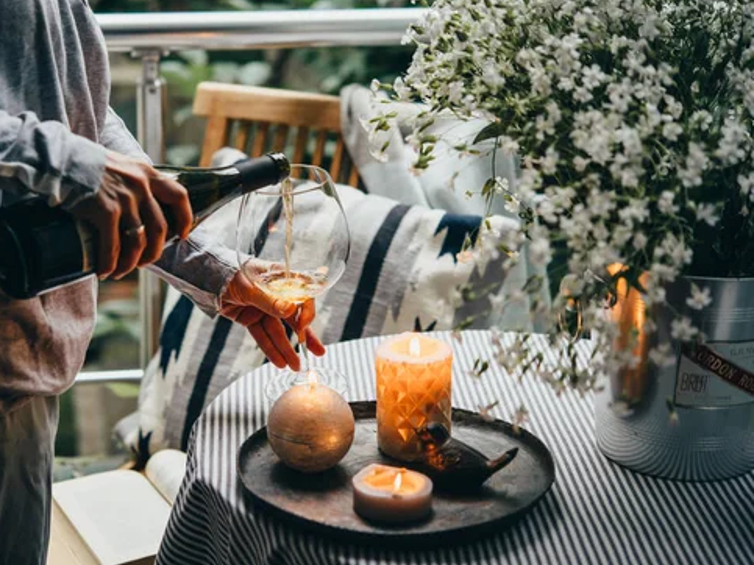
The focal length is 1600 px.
(1) Is the dark wine bottle more distant from the camera than 2 meters? Return a boolean.
Solution: False
(2) Judge whether the wine glass lies more than 3.6 meters away from the camera. Return a boolean.
Solution: False
(3) how far away is the black metal tray from the camera in this shot
Give it in m.
Solution: 1.45 meters
